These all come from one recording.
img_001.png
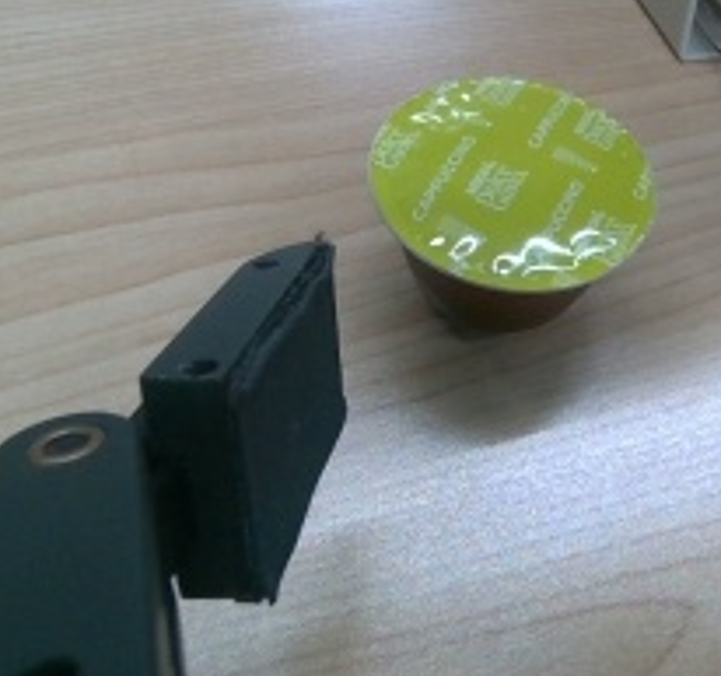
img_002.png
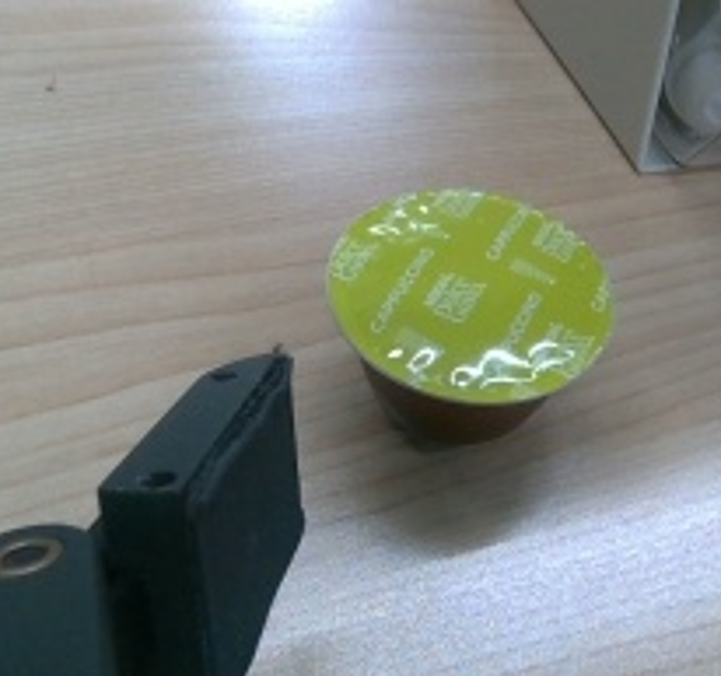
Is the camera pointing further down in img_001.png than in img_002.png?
yes
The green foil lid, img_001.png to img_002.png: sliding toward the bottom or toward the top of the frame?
toward the bottom
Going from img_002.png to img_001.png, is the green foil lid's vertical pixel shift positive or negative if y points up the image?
positive
